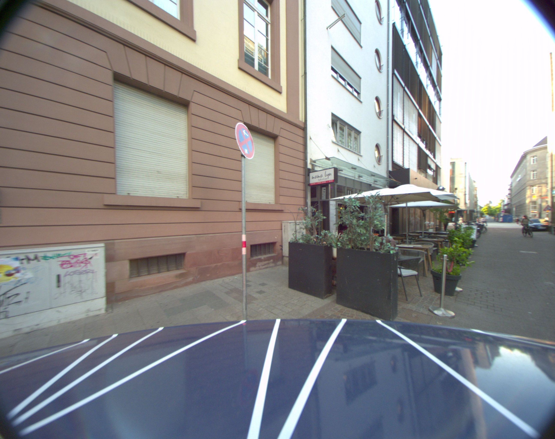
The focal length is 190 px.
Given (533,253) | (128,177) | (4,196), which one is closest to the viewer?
(4,196)

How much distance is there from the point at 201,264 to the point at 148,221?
4.61 feet

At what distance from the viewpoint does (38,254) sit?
2849mm

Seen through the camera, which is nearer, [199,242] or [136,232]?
[136,232]

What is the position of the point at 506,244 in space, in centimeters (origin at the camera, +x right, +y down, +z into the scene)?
(1452, 142, 1243)

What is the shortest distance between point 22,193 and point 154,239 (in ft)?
5.81

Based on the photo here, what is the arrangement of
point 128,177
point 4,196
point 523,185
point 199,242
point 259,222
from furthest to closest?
point 523,185 > point 259,222 > point 199,242 > point 128,177 > point 4,196

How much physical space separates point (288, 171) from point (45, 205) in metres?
5.38

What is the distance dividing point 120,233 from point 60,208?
0.83 meters

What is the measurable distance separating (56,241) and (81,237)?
27 centimetres

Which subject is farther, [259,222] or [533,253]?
[533,253]

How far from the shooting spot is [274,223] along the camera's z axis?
237 inches

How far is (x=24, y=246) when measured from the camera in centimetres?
276

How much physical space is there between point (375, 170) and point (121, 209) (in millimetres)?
11837

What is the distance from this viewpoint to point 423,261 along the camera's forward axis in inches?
187

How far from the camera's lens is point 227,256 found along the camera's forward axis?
4.88m

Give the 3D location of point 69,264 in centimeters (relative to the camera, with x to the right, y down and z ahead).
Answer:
(-302, 62, 282)

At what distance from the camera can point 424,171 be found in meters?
20.6

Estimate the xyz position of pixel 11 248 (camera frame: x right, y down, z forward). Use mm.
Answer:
(-3682, 366, 2681)

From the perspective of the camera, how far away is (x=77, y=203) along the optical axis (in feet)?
10.2

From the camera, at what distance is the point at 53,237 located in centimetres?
294

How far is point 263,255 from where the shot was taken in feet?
19.6
